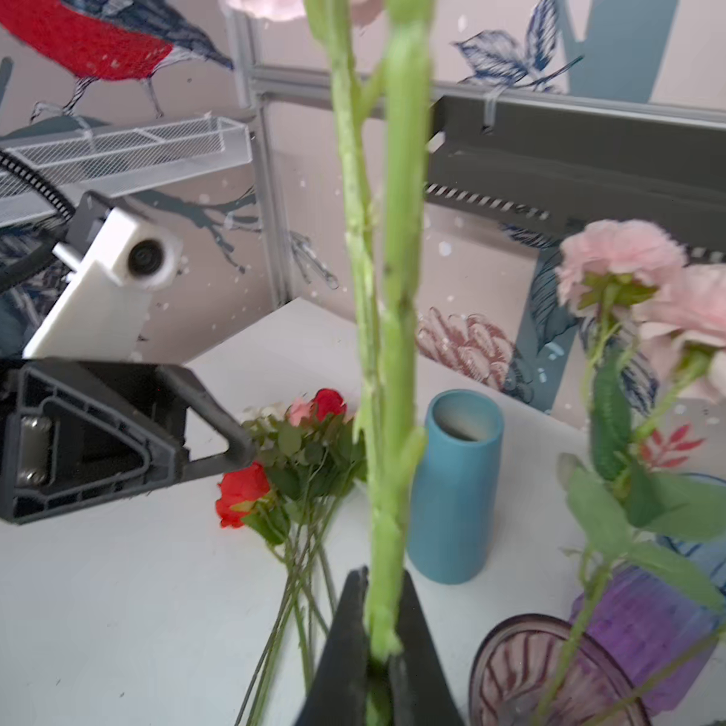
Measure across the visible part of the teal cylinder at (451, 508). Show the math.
Actual size ≈ 21.7 cm
Edges: (442, 583), (467, 389)
Size in the image = √((467 − 442)² + (583 − 389)²) = 196 px
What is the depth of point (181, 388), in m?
0.222
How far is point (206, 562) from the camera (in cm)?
49.3
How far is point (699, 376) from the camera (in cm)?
20.1
